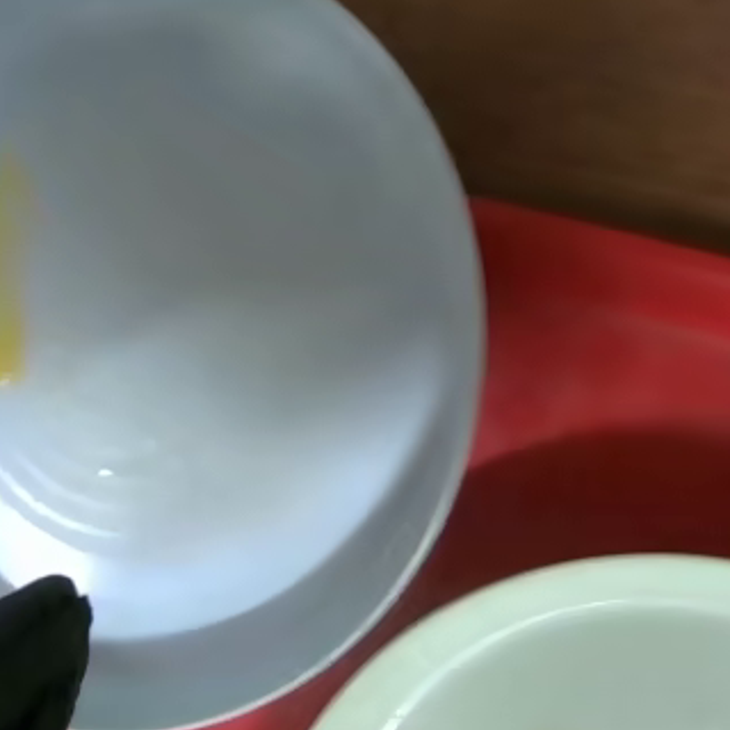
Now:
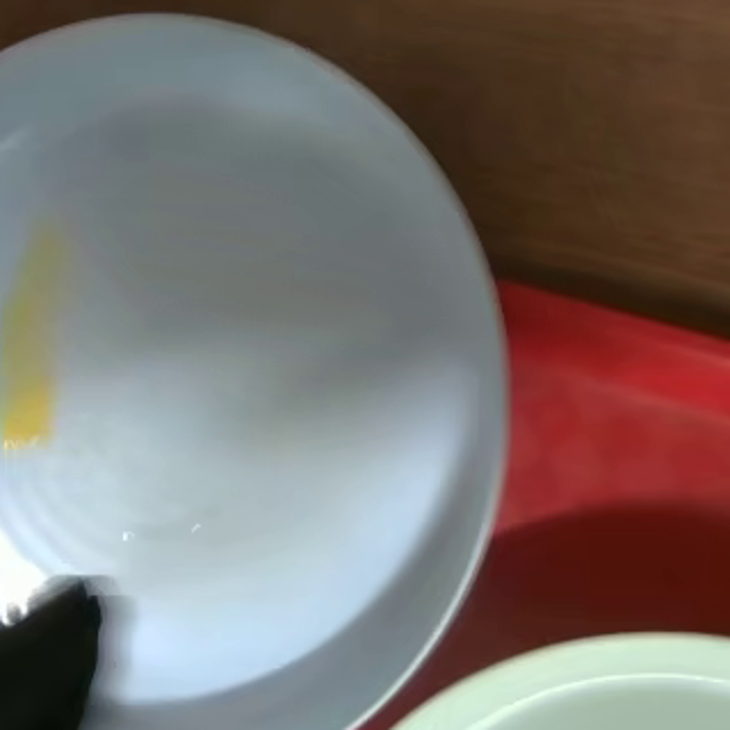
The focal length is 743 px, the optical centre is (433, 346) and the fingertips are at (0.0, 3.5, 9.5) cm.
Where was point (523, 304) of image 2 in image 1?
[510, 225]
